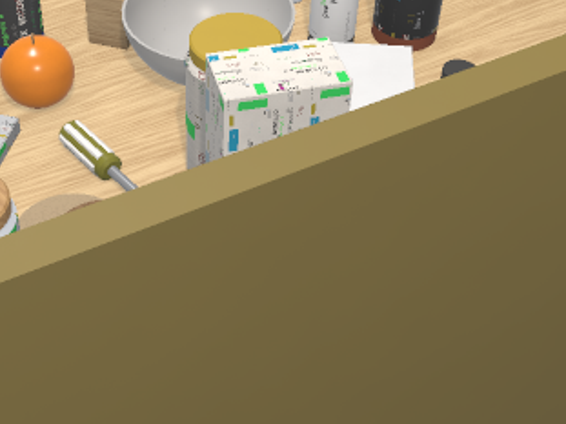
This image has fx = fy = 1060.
From the camera's viewpoint, the closer of the spot at pixel (450, 270) and the bowl at (192, 0) is the spot at pixel (450, 270).
Measured point to point, the spot at pixel (355, 39) and the block at (108, 10) are 0.257 meters apart.
In camera coordinates, the spot at pixel (381, 91) has a depth of 1.005 meters.
